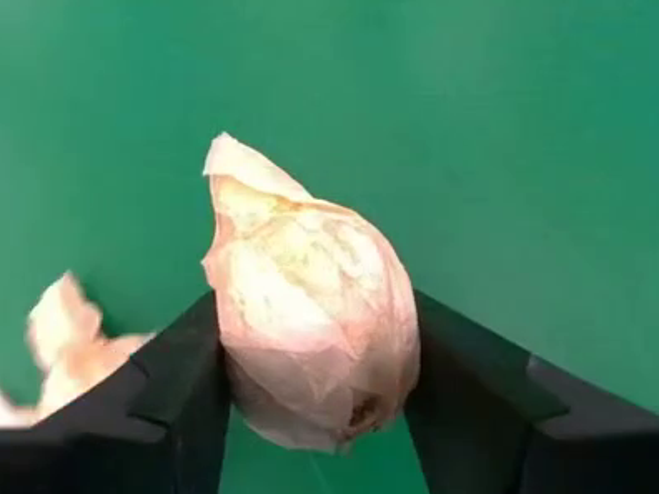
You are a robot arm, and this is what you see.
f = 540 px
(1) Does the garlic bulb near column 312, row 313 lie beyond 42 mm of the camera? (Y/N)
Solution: Y
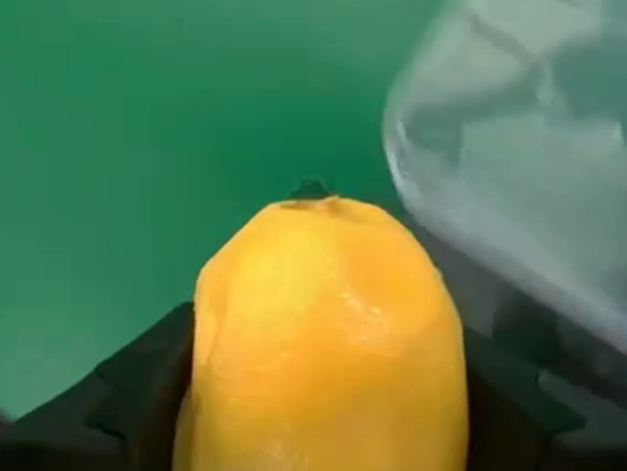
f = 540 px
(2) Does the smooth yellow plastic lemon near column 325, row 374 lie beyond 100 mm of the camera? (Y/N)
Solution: N
